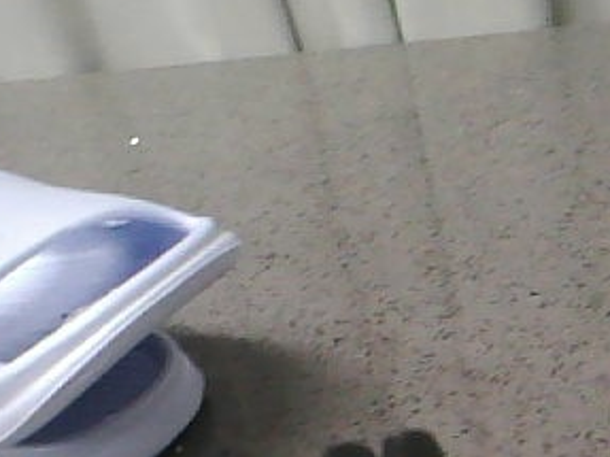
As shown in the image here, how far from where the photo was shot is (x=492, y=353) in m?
0.346

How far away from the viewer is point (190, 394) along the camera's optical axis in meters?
0.353

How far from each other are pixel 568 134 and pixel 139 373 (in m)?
0.239

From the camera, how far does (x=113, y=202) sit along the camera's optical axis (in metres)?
0.319

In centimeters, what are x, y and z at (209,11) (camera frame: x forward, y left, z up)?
(70.4, 6.3, 14.5)

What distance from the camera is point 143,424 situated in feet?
1.096

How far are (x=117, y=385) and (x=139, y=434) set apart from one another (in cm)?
1.8

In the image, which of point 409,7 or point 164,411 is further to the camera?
point 409,7

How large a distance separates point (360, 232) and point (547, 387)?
0.470ft

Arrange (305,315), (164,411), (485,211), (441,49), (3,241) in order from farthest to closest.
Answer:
(441,49)
(485,211)
(305,315)
(164,411)
(3,241)

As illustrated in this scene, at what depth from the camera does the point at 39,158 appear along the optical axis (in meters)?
0.633

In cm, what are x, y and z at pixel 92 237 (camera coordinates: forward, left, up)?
(31.1, 6.2, -0.3)

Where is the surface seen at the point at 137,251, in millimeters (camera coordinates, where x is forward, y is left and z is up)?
(316, 50, -7)

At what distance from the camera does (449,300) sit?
38.2 centimetres

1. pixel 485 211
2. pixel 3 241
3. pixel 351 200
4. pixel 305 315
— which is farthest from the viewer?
pixel 351 200

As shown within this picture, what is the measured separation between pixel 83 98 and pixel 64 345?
482mm

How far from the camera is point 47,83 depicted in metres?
0.771

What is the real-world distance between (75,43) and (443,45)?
0.947 feet

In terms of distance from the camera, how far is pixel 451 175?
47.2cm

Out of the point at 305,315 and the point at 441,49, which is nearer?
the point at 305,315

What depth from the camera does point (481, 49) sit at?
0.605 metres
